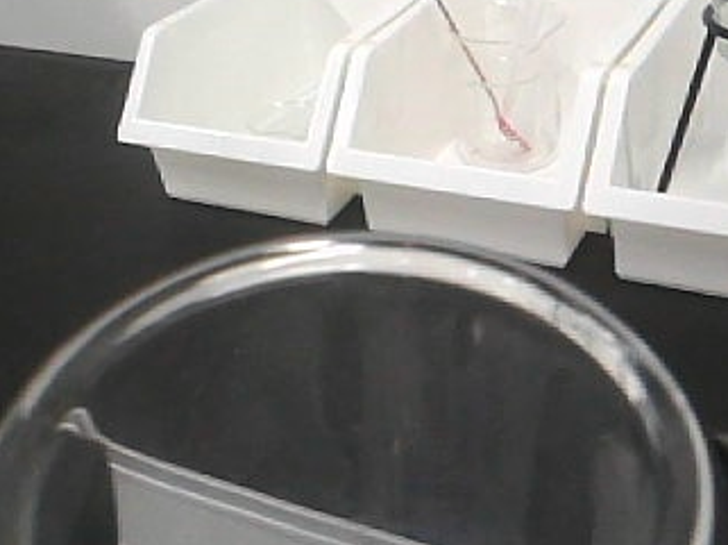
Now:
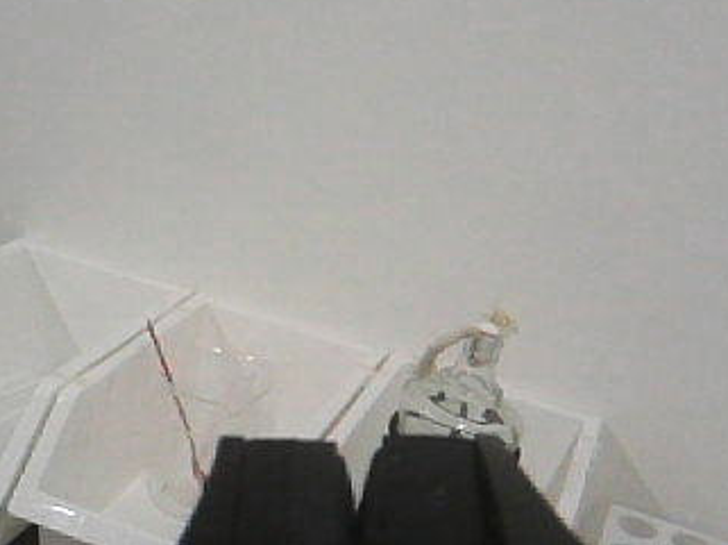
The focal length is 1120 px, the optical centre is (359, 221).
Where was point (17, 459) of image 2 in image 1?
[325, 122]
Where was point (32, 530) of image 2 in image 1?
[356, 201]
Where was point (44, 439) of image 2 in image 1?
[346, 99]
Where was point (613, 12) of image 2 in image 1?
out of view
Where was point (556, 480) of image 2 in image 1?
out of view
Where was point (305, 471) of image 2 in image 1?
on the gripper
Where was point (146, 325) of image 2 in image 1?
out of view
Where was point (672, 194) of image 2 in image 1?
out of view
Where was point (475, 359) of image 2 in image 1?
out of view
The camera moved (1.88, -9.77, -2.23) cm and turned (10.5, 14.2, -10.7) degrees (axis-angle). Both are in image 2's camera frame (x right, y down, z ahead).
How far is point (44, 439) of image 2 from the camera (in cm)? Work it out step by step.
Match in image 1: (346, 99)
Lens distortion: small
Corrected for the turn = (346, 99) rotated by (-10.5, -14.2, 10.7) degrees = (68, 277)
Parallax in y = 277 - 439 = -162 px
Pixels from centre = 277 - 221 = 56 px
Depth = (focal length * move down - pixels from centre * move ahead) / parallax = (1120 * (-9.77) - 56 * (-2.23)) / (-162) = (-10942.4 - (-124.88)) / (-162) = -10817.52 / (-162) = 66.8 cm
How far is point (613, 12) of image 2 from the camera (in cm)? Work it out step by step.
Match in image 1: out of view, so can't triangulate
Estimated depth ~ 70.4 cm
